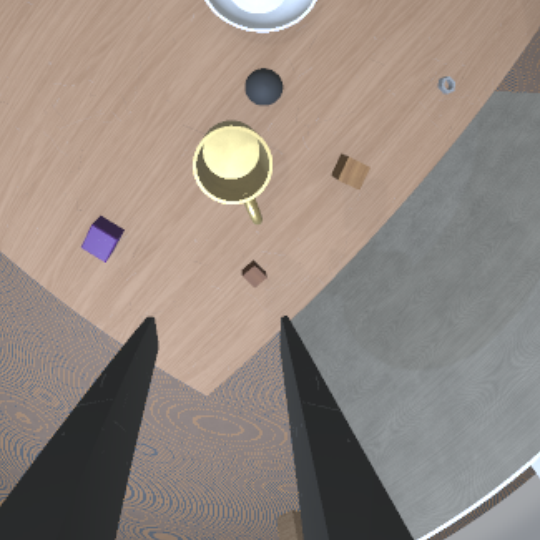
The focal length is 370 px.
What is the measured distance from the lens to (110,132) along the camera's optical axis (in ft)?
1.204

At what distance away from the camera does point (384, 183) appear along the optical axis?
430 mm

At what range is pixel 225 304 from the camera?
476mm

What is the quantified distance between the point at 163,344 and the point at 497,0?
0.658m

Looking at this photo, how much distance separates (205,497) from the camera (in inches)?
85.00

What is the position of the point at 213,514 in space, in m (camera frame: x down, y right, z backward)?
(1.769, -0.366, -2.276)

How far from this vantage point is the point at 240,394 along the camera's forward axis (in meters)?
1.745

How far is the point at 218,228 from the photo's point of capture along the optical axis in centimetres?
43.1

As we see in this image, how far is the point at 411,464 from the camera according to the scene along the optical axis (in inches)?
20.13

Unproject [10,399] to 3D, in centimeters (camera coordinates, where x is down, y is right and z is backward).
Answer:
(79.4, -142.6, -167.3)

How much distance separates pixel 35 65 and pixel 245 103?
253 millimetres

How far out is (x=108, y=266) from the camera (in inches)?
17.18

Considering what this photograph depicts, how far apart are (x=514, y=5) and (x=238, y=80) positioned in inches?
15.97
